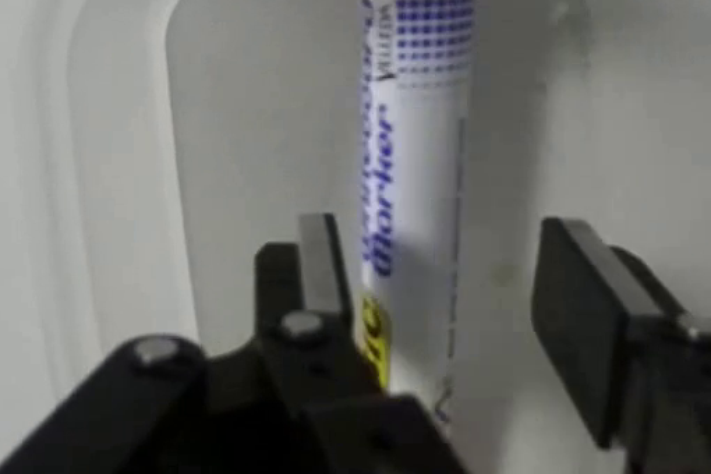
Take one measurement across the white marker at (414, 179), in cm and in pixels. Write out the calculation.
Actual span ≈ 1.8 cm
Edges: (360, 178), (462, 181)
Span in the image = √((462 - 360)² + (181 - 178)²) = 102 px
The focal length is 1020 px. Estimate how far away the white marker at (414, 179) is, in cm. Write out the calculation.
Distance = focal length × actual span / span in the image = 1020 × 1.8 / 102 = 18.0 cm
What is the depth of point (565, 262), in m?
0.155
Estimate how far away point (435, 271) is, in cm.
18.1
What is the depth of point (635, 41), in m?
0.198
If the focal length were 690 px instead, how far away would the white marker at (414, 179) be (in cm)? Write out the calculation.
Distance = focal length × actual span / span in the image = 690 × 1.8 / 102 = 12.2 cm
